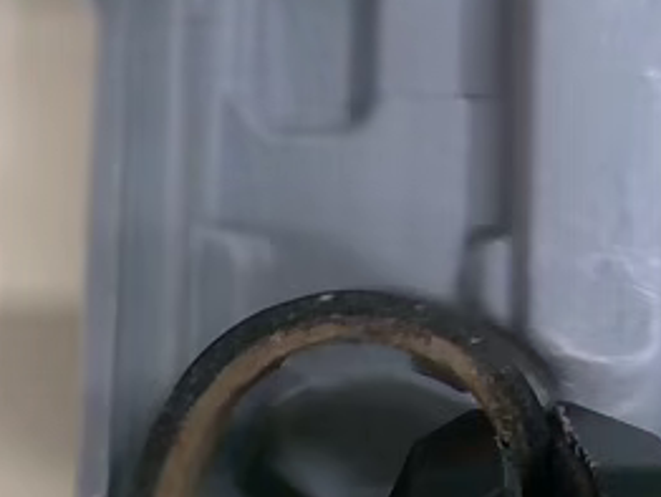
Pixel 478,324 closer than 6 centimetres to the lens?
No

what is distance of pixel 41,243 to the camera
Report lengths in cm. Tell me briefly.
Close to 11.9 centimetres.

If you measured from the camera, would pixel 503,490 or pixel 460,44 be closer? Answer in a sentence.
That's pixel 503,490.

